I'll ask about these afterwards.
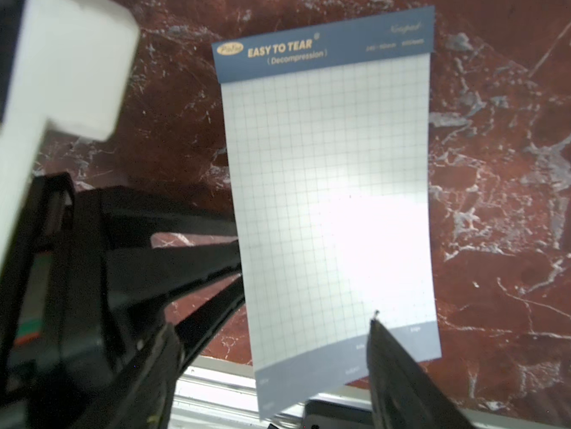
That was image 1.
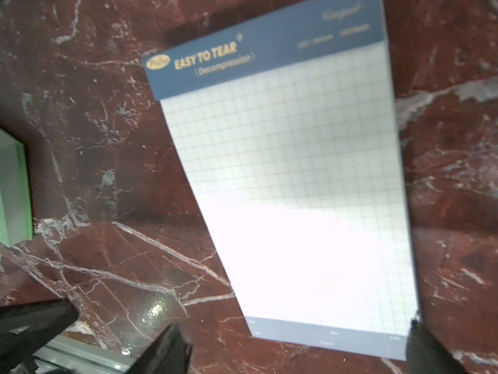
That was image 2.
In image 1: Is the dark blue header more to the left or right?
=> Right.
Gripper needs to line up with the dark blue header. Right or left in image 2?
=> Right.
